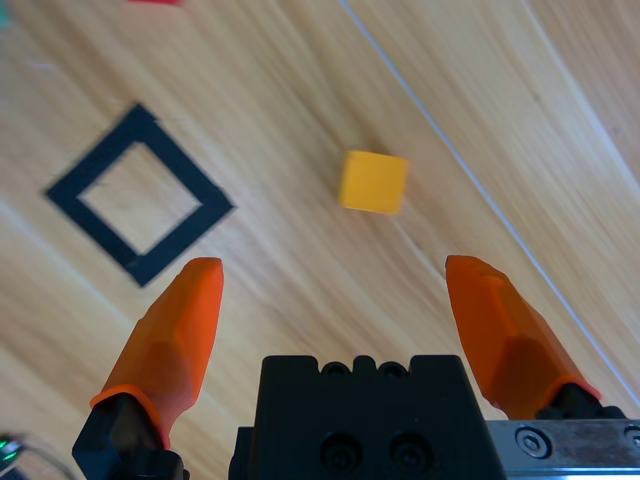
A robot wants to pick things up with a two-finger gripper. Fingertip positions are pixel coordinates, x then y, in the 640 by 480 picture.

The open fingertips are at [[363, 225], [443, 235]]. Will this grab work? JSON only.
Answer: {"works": false, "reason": "slips"}

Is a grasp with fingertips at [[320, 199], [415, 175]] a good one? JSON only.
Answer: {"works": true}

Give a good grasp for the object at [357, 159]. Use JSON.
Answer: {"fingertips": [[324, 173], [407, 186]]}

